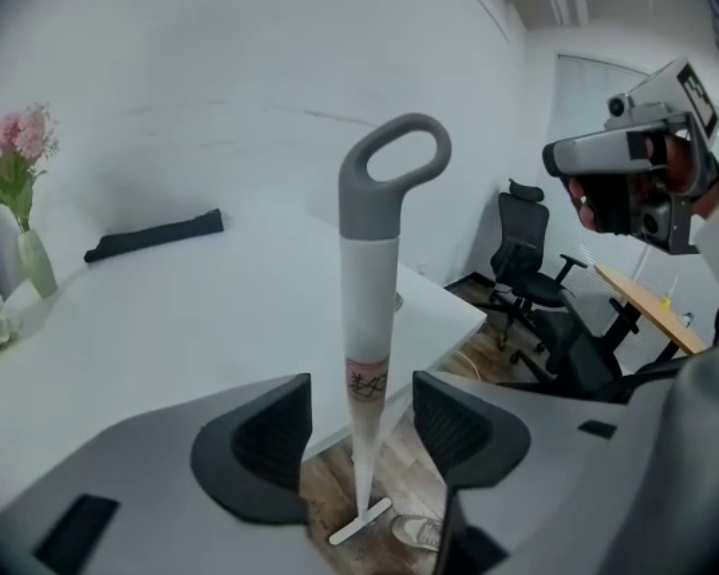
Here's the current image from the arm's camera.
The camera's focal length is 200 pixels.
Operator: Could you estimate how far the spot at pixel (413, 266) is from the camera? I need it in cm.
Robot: 123.4 centimetres
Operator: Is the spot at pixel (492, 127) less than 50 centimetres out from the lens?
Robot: no
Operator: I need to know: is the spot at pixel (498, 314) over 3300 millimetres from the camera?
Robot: no
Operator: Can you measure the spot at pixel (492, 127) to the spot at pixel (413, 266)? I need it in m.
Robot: 1.155 metres
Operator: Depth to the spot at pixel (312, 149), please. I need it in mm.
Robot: 546 millimetres
